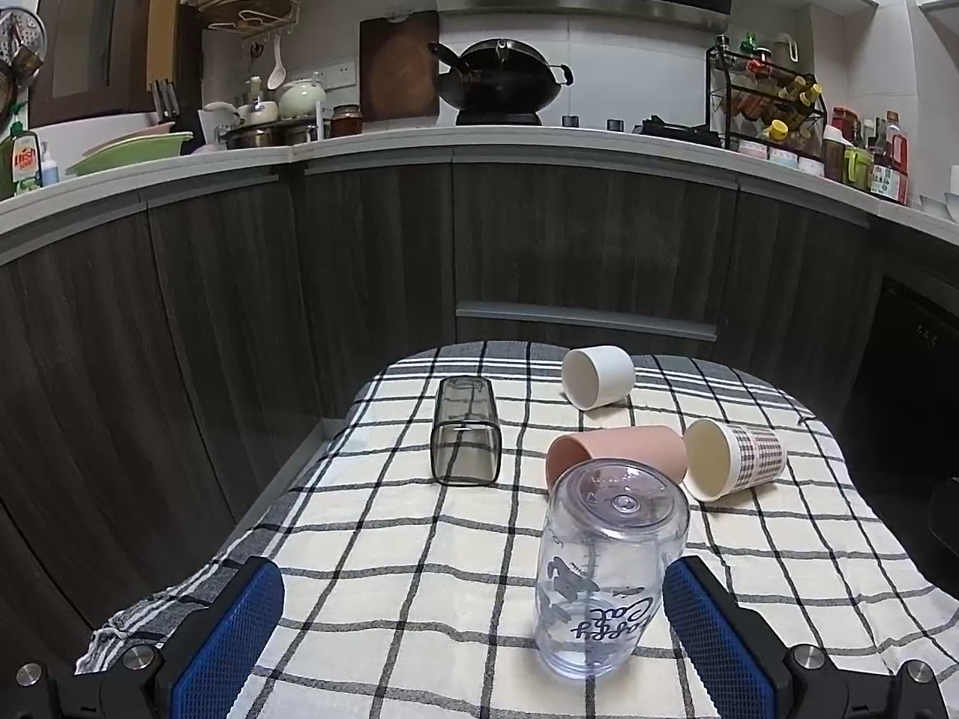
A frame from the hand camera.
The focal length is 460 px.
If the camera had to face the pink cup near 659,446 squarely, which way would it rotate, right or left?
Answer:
Right
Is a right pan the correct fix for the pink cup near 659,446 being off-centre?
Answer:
Yes
